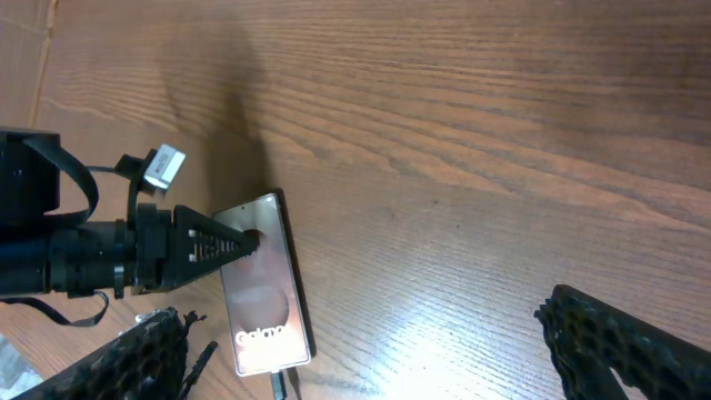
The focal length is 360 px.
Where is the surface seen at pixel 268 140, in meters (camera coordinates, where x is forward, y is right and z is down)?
(0.379, -0.088, -0.061)

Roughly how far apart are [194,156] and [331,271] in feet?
0.772

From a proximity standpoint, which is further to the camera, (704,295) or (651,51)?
(651,51)

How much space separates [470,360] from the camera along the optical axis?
264mm

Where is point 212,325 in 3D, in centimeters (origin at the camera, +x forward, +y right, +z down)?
(40.1, -15.6, 14.2)

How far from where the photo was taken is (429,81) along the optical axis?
29.6 centimetres

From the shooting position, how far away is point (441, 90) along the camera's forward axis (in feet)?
0.953

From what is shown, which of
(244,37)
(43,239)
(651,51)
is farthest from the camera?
(244,37)

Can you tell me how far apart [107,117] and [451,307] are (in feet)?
1.855

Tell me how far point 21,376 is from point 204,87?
812mm

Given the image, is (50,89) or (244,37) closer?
(244,37)

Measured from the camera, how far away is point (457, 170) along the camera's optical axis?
0.280m

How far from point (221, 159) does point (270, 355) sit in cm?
21.8

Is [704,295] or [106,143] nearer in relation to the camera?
[704,295]

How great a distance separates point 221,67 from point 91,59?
0.325 metres

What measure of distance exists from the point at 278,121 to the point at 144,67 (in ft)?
0.896

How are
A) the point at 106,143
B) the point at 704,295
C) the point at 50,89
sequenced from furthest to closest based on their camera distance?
the point at 50,89
the point at 106,143
the point at 704,295

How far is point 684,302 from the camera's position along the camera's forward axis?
0.209 meters

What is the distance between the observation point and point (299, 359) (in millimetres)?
329

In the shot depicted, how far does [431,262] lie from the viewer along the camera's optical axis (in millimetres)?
284

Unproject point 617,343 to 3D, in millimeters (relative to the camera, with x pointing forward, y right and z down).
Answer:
(70, 52, 28)

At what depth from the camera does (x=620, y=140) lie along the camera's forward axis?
22.9cm

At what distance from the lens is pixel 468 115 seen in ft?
0.914
